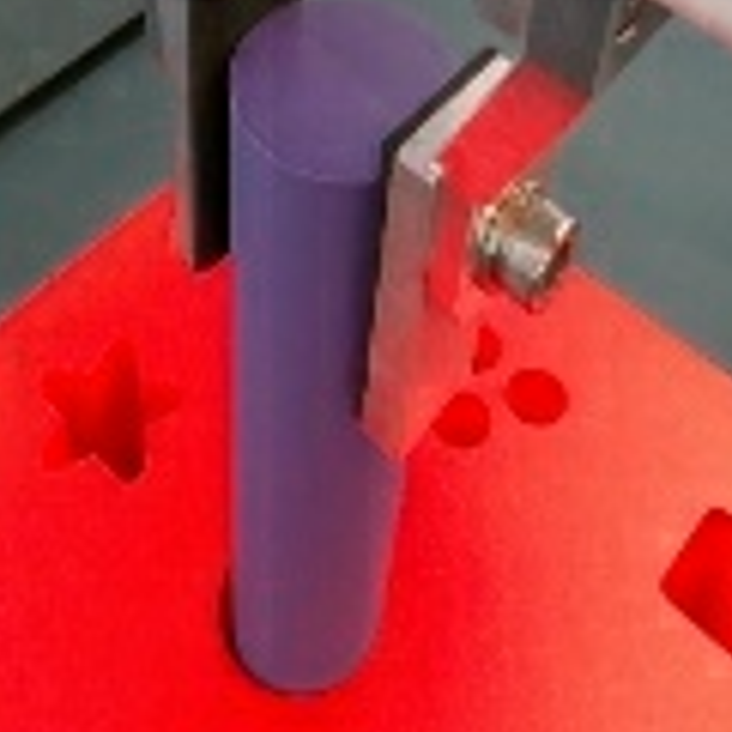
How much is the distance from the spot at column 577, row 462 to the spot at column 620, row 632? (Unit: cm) 3.4
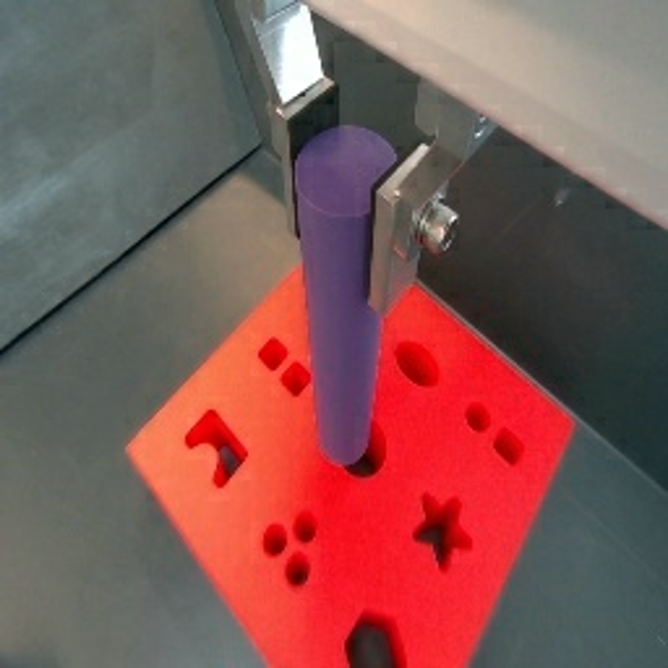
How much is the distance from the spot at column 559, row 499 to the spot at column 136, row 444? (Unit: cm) 32.2
